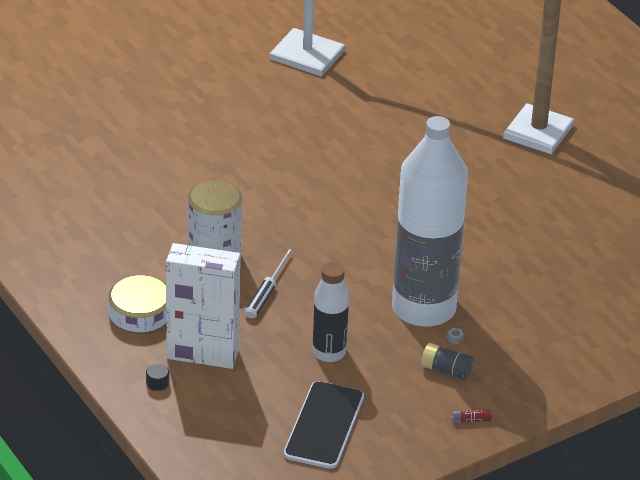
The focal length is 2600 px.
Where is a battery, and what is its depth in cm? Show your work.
Pixel: (446, 361)
Edges: (423, 353), (470, 368)
Apparent size = √((470 - 423)² + (368 - 353)²) = 49 px
True size ≈ 6.6 cm
Distance from the camera = focal length × true size / apparent size = 2600 × 6.6 / 49 = 350.2 cm
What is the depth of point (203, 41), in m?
4.000
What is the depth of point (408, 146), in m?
3.815
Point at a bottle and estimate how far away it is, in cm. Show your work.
Pixel: (330, 314)
Edges: (314, 311), (347, 312)
Apparent size = √((347 - 314)² + (312 - 311)²) = 33 px
True size ≈ 4.3 cm
Distance from the camera = focal length × true size / apparent size = 2600 × 4.3 / 33 = 338.8 cm
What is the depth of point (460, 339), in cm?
348.5
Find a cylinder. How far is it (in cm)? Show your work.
Pixel: (157, 377)
Edges: (157, 364), (157, 390)
Apparent size = 390 - 364 = 26 px
True size ≈ 3.4 cm
Distance from the camera = focal length × true size / apparent size = 2600 × 3.4 / 26 = 340.0 cm
